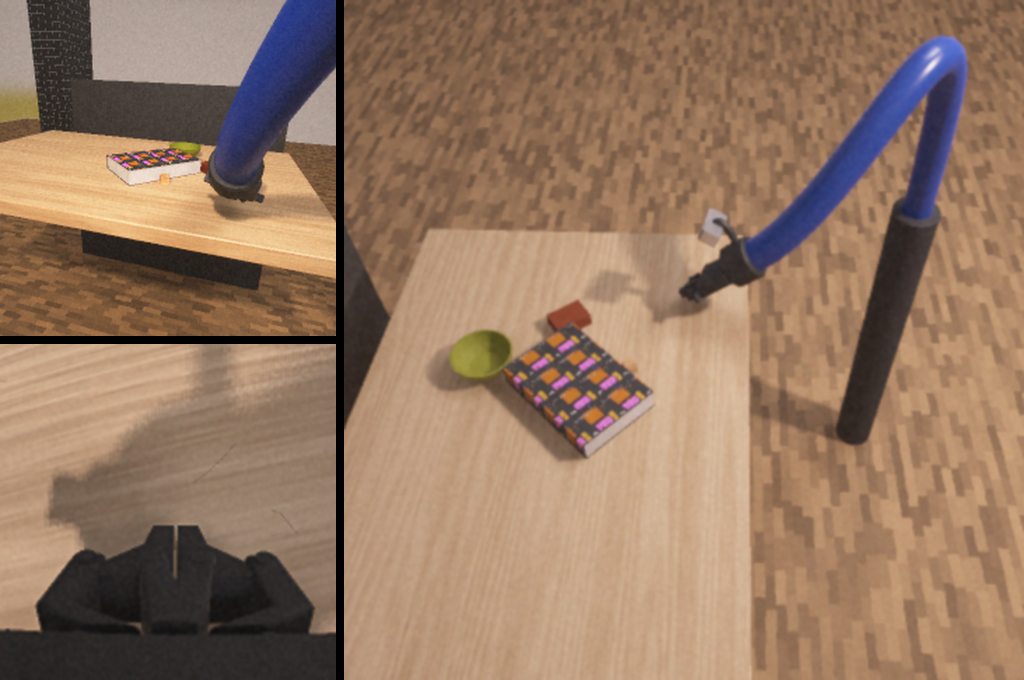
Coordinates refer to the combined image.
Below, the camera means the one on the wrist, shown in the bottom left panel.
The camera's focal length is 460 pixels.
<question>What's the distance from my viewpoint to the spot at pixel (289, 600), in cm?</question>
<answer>9.1 centimeters</answer>
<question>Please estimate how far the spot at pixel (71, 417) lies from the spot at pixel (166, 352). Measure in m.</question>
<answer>0.048 meters</answer>
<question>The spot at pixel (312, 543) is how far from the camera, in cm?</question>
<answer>14.3 centimeters</answer>
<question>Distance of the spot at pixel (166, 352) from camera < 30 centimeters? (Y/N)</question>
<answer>Y</answer>
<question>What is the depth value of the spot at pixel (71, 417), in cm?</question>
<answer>18.3 centimeters</answer>
